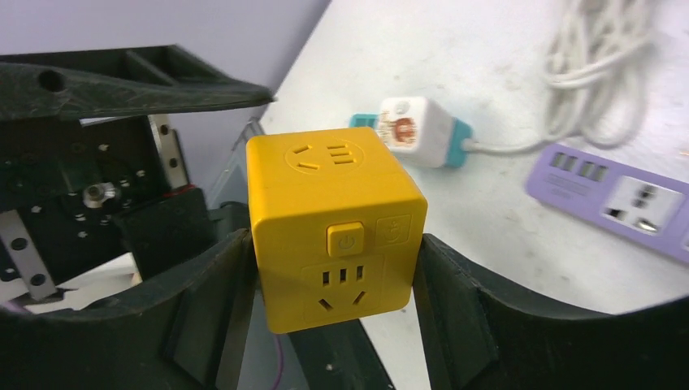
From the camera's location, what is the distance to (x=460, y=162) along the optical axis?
378 mm

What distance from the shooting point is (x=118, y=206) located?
0.632 feet

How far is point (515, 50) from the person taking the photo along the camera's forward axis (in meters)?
0.359

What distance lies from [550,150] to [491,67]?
12.7 centimetres

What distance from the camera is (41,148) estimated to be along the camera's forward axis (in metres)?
0.155

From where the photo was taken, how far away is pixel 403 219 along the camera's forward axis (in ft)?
0.387

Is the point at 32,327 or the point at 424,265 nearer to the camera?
the point at 32,327

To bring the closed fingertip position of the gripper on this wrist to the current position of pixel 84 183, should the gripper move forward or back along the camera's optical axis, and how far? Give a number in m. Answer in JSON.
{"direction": "forward", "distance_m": 0.019}

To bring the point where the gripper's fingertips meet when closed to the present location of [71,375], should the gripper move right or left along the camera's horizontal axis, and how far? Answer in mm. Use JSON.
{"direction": "left", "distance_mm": 35}

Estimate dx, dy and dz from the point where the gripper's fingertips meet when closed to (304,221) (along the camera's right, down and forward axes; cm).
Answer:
(-0.9, -1.0, -4.0)

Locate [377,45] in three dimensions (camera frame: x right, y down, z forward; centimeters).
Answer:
(5.0, -21.1, 49.8)

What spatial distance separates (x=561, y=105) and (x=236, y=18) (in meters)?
0.486

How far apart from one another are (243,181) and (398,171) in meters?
0.616

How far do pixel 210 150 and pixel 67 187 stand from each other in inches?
23.05

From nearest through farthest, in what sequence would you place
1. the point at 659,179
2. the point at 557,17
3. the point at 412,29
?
the point at 659,179 < the point at 557,17 < the point at 412,29

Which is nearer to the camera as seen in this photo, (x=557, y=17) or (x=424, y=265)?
(x=424, y=265)

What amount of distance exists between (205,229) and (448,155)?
248 mm

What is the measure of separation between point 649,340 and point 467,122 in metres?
0.374

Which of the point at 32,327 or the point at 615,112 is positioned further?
the point at 615,112

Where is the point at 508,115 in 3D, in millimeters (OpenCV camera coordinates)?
(168, -80, 355)

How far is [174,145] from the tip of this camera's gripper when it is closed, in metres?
0.122

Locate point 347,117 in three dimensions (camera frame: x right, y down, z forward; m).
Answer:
(0.008, -0.114, 0.521)

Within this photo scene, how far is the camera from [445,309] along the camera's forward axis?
100 mm

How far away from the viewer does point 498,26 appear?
0.376m

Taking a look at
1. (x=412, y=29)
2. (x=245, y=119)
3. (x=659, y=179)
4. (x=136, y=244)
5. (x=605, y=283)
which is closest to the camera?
(x=136, y=244)

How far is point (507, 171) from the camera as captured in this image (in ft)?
1.143

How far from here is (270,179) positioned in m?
0.124
